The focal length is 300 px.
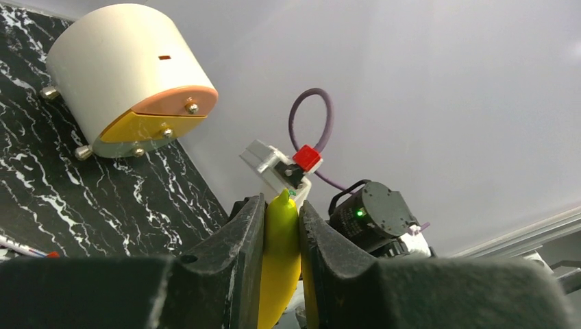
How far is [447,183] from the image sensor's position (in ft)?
2.444

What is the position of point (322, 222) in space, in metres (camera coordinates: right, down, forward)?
(0.014, 0.020, 0.108)

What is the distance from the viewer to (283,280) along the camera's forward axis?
134 millimetres

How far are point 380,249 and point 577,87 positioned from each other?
0.665 metres

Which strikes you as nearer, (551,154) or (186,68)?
(186,68)

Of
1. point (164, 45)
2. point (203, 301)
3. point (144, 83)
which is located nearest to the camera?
point (203, 301)

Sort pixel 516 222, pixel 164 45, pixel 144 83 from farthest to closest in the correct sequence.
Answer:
pixel 516 222 > pixel 164 45 > pixel 144 83

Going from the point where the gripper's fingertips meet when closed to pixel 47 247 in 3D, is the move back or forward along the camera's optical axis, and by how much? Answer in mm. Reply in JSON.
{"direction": "forward", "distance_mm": 266}

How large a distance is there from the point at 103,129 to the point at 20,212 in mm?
157

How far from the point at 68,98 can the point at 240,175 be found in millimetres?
467

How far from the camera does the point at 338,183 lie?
0.804m

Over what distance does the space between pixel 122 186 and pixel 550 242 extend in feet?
3.235

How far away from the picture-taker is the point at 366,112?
75.0 centimetres

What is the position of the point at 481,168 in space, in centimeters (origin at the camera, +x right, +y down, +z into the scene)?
(48.2, 0.4, 71.9)

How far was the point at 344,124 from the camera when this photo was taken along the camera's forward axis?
76.9 centimetres

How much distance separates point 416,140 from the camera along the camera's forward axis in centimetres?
73.7

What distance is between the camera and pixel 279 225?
0.421 feet

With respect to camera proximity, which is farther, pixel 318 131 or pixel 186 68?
pixel 318 131

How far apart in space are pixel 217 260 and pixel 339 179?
2.453 ft

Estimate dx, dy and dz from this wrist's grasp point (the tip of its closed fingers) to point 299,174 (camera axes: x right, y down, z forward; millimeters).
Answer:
(14, -13, 100)

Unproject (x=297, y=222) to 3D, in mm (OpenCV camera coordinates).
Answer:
(6, 25, 132)

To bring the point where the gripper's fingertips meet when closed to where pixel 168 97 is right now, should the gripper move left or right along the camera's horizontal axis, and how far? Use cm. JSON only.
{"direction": "left", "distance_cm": 18.3}

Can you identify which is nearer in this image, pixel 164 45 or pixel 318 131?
pixel 164 45

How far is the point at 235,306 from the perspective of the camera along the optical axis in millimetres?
79

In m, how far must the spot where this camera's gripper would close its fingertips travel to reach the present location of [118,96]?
0.408

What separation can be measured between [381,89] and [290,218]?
2.228 ft

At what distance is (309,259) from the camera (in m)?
0.101
